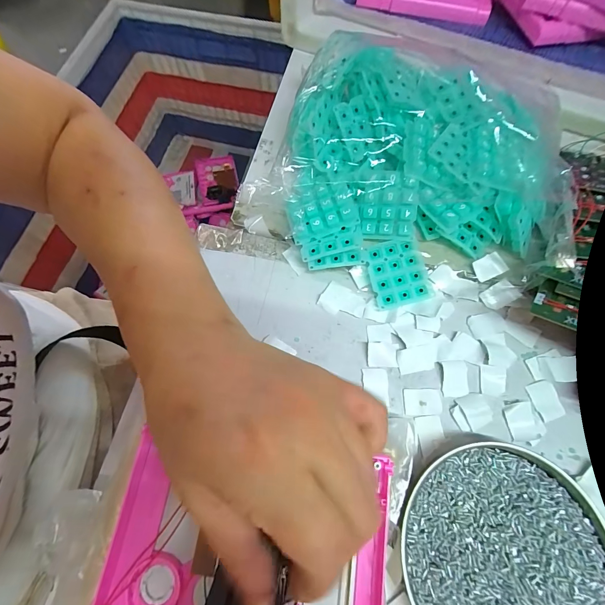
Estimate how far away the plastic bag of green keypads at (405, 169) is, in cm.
29.1
